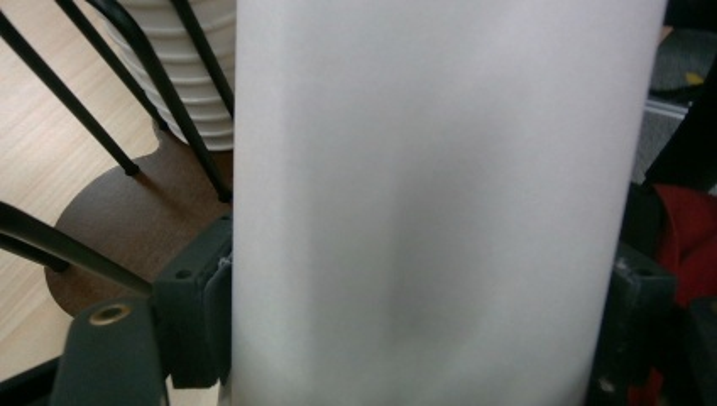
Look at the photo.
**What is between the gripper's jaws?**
The gripper is holding a large, smooth white object.

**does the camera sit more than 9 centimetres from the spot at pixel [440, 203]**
no

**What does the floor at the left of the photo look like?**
Pale, wood-look flooring

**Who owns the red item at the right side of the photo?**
The photo can't tell.

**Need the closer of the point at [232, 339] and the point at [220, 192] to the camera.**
Going with the point at [232, 339].

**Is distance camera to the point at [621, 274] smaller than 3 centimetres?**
no

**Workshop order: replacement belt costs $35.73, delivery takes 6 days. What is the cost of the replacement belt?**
$35.73

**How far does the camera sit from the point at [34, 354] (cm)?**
I'd say 18 centimetres.

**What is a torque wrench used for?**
It is used to tighten a bolt or nut to a specific torque.

